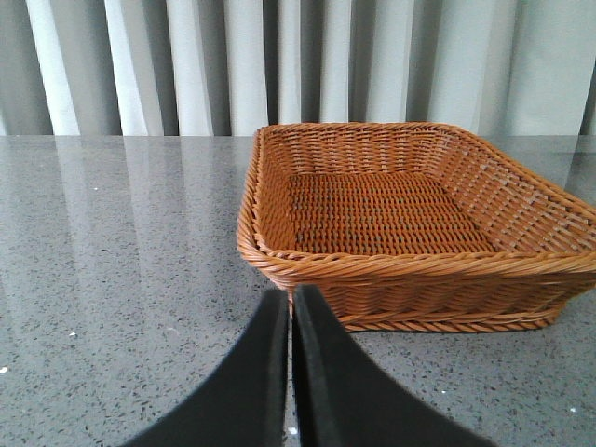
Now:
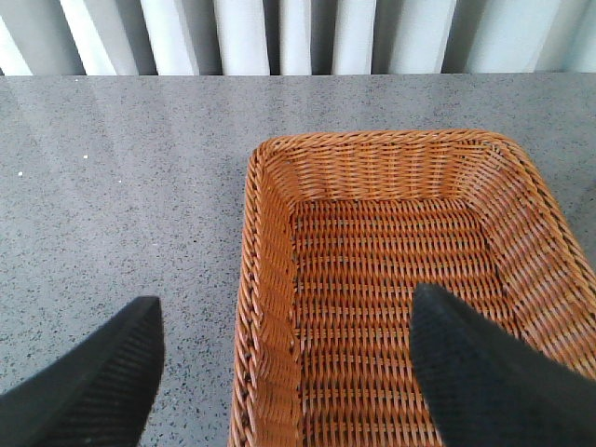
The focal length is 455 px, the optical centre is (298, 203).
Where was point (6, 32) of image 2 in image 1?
[68, 96]
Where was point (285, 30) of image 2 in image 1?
[282, 100]
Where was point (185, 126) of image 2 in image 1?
[201, 154]
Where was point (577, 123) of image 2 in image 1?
[515, 153]
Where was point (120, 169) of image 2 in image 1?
[147, 171]
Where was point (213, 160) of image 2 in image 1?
[223, 167]
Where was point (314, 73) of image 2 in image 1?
hidden
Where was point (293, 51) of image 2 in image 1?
[288, 117]
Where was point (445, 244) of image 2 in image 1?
[411, 191]
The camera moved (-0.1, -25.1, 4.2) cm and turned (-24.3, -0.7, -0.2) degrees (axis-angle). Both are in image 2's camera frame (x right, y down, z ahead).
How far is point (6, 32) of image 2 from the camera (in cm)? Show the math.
Same point in image 1: (68, 96)
Lens distortion: small
With the camera's turn undone = (68, 96) rotated by (24.3, 0.7, 0.2) degrees = (25, -146)
Parallax in y = -146 - 32 = -178 px
Pixels from centre = -146 - 203 = -349 px
Depth = (focal length * move down - pixels from centre * move ahead) / parallax = (455 * (-25.1) - (-349) * 4.2) / (-178) = (-11420.5 - (-1465.8)) / (-178) = -9954.7 / (-178) = 55.9 cm
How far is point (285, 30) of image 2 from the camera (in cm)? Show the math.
Same point in image 1: (282, 100)
Lens distortion: small
With the camera's turn undone = (282, 100) rotated by (24.3, 0.7, 0.2) degrees = (286, -141)
Parallax in y = -141 - 30 = -171 px
Pixels from centre = -141 - 203 = -344 px
Depth = (focal length * move down - pixels from centre * move ahead) / parallax = (455 * (-25.1) - (-344) * 4.2) / (-171) = (-11420.5 - (-1444.8)) / (-171) = -9975.7 / (-171) = 58.3 cm
